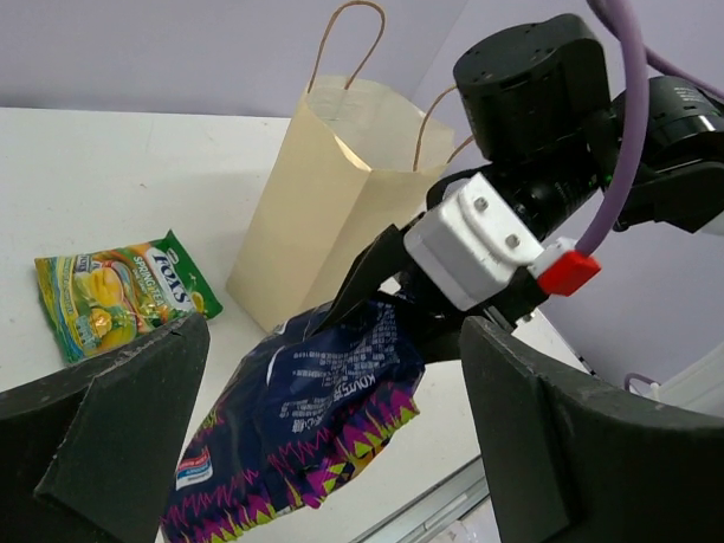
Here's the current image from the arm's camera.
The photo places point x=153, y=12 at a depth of 0.65 m.
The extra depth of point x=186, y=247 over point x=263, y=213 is 0.10 m.
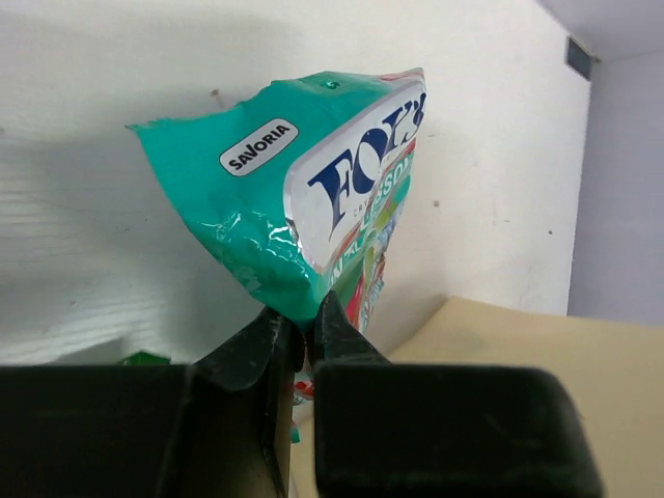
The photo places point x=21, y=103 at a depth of 0.15 m.
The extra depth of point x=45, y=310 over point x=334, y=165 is 0.04 m.
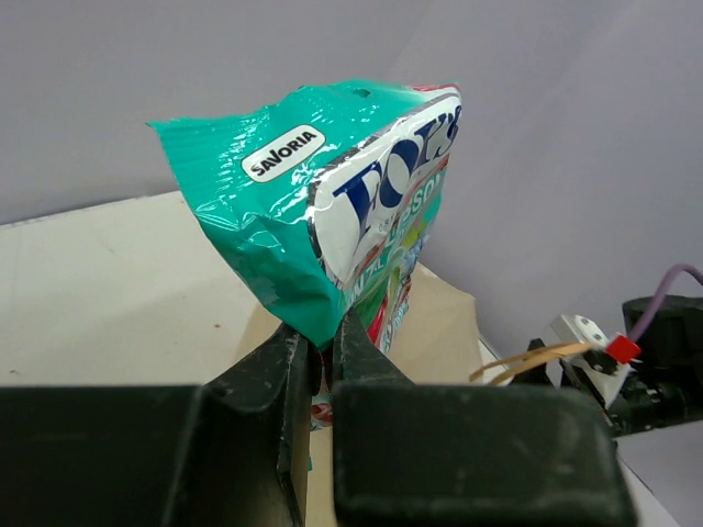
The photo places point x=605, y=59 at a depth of 0.56 m.
